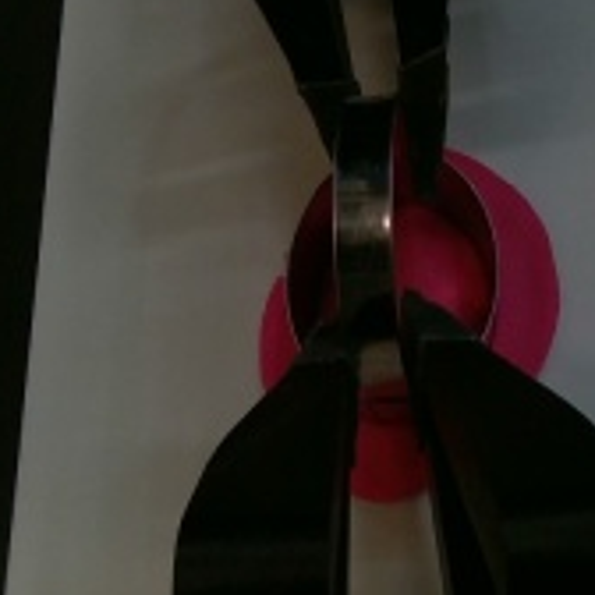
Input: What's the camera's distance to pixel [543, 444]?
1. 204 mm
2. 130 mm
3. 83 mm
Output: 3
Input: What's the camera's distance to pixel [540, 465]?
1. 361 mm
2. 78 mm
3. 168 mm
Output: 2
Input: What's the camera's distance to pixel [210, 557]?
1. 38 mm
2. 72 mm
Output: 2
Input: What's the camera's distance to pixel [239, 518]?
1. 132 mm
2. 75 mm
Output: 2
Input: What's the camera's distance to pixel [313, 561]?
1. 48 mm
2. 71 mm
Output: 2
